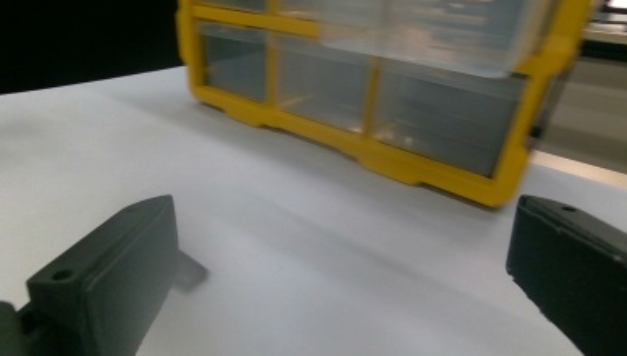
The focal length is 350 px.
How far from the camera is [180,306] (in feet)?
0.607

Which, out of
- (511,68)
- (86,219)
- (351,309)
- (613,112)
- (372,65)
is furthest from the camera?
(613,112)

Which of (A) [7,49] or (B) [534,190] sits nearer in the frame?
(B) [534,190]

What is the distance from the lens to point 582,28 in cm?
21.3

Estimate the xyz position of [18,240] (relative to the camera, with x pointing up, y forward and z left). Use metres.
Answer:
(-0.040, 0.221, 0.189)

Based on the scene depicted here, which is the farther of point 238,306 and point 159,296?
point 238,306

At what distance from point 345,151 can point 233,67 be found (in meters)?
0.179

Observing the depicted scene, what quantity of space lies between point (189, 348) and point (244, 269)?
0.184 ft

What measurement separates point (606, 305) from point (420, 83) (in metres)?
0.243

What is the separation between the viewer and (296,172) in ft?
1.047

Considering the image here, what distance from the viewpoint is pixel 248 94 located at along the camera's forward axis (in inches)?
16.40

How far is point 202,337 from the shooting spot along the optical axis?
17.1 cm

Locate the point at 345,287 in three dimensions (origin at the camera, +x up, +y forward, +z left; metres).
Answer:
(-0.064, 0.204, -0.018)

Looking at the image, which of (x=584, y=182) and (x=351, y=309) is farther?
(x=584, y=182)

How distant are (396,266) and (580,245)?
15.6 centimetres

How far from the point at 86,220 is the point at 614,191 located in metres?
0.441

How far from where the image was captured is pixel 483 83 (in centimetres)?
24.9

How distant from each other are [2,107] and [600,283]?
559 millimetres

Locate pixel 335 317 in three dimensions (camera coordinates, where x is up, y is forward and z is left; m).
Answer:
(-0.074, 0.185, -0.012)

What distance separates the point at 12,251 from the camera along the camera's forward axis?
212 mm

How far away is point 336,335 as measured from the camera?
0.577 ft

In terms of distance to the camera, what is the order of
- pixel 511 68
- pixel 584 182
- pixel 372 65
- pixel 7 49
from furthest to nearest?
pixel 7 49 > pixel 584 182 > pixel 372 65 > pixel 511 68

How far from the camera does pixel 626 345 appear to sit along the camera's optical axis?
0.064 m
